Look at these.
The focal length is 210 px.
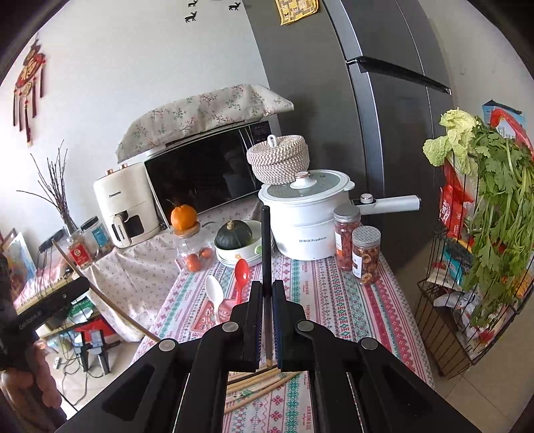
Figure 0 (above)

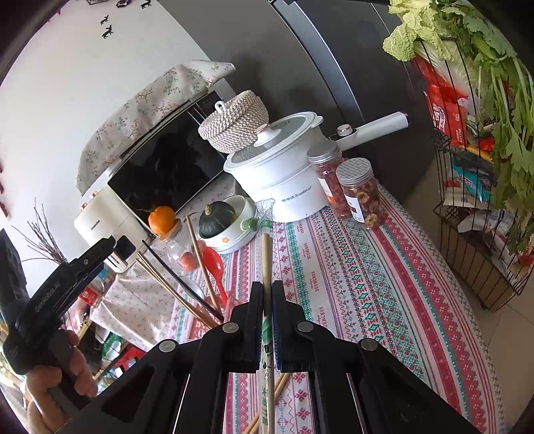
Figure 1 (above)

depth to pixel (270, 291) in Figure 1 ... 4.4 inches
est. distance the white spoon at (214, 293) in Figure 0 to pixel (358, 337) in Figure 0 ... 10.3 inches
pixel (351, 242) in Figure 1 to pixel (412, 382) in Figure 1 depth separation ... 11.8 inches
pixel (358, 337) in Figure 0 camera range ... 11.8 inches
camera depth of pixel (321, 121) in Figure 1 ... 12.8 inches
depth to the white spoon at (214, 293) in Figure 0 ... 12.9 inches
